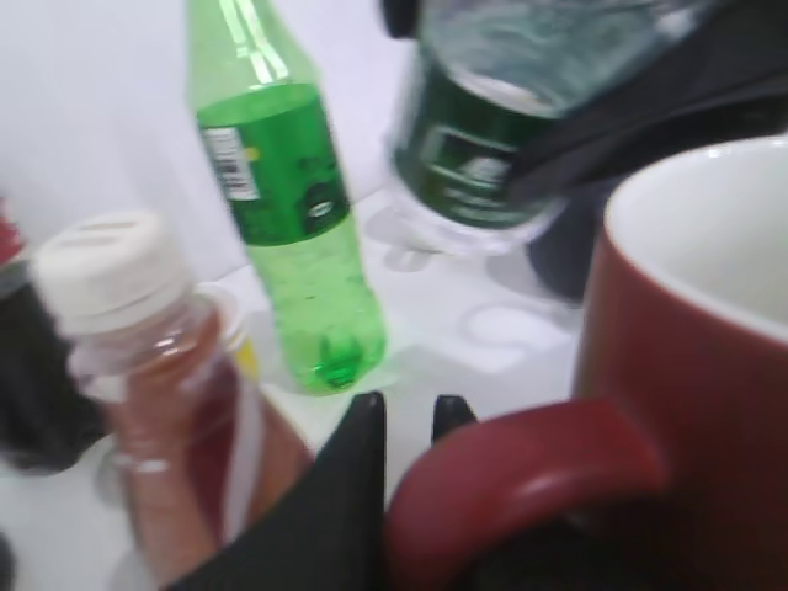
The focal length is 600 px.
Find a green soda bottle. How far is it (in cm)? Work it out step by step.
Position in the image: (281, 198)
Endpoints: (228, 205), (342, 174)
Size in the image = √((342 − 228)² + (205 − 174)²) = 118 px
Real size ≈ 5.3 cm
Distance from the camera = focal length × real size ÷ size in the image = 600 × 5.3 ÷ 118 = 26.9 cm
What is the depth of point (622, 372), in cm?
8.1
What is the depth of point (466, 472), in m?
0.070
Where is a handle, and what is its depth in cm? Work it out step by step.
Position in the image: (523, 473)
Endpoints: (386, 536), (639, 423)
Size in the image = √((639 − 386)² + (536 − 423)²) = 277 px
Real size ≈ 3.5 cm
Distance from the camera = focal length × real size ÷ size in the image = 600 × 3.5 ÷ 277 = 7.6 cm
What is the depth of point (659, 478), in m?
0.077
